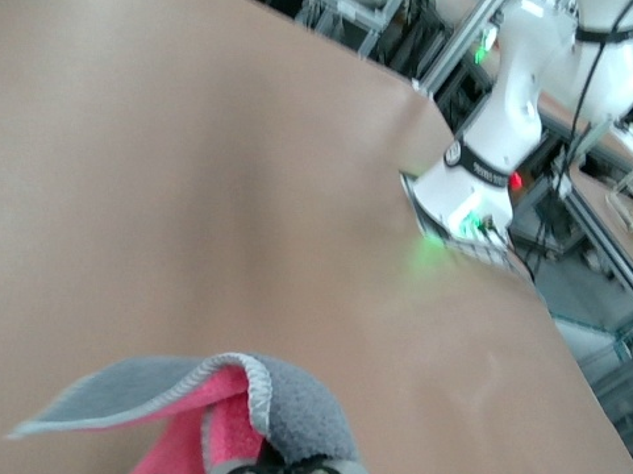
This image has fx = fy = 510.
**Question:** Which is nearer in depth, point (628, 36) or point (158, 385)? Return JSON.
**Answer:** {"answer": "point (158, 385)"}

**Question:** Along the viewing direction, how far away is point (20, 266) (centimetres)? Round it. Return JSON.
**Answer:** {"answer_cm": 48}

**Question:** Please tell me the depth of point (74, 374) as seen from the camera. (in centimetres) Round it. Return JSON.
**Answer:** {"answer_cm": 43}

**Question:** What is the distance between the camera and point (617, 20) (centimetres)? Round it. Return JSON.
**Answer:** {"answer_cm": 72}

**Question:** How far into the scene is point (253, 162), counting from the camera (centimetres)? Round it. Return JSON.
**Answer:** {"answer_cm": 81}

**Question:** Depth estimate for point (537, 136), please. (in centimetres) Round it. Return JSON.
**Answer:** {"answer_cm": 91}

